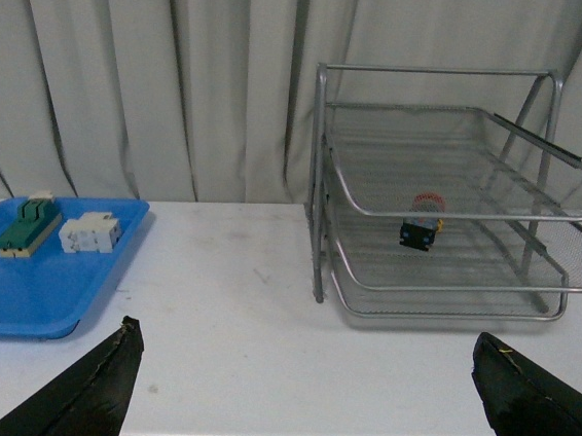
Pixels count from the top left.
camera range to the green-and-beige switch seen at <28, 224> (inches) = 24.2
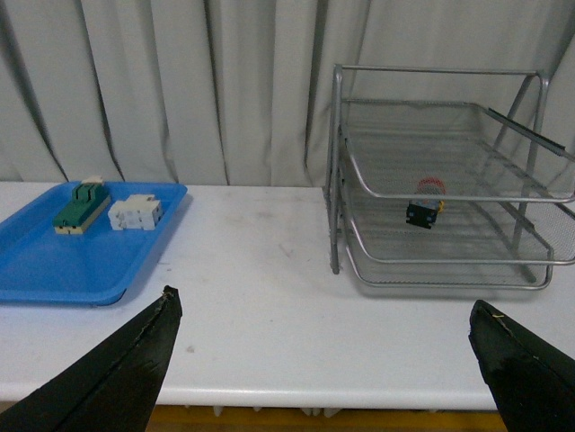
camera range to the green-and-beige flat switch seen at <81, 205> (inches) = 24.1
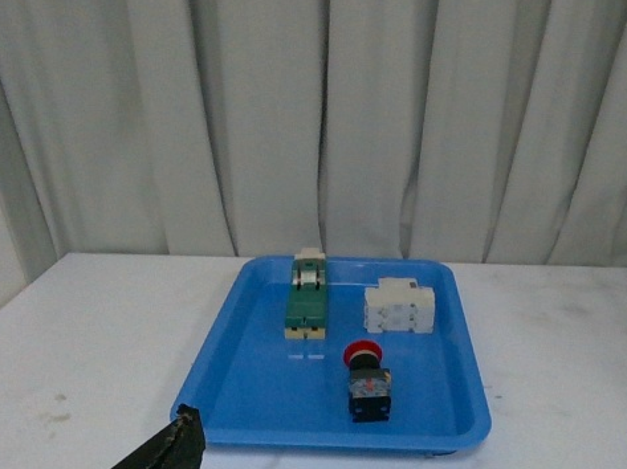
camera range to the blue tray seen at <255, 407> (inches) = 19.0
